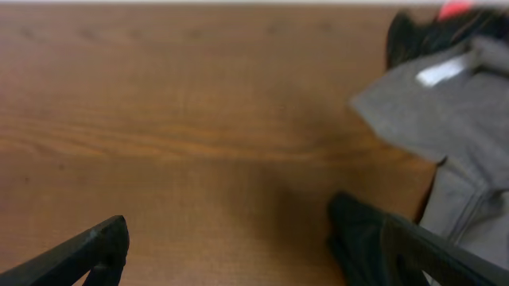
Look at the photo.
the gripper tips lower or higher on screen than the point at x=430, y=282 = Higher.
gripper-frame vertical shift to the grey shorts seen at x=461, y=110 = Down 23 mm.
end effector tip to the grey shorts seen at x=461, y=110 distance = 341 mm.
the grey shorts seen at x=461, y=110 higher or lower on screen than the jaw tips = Higher.
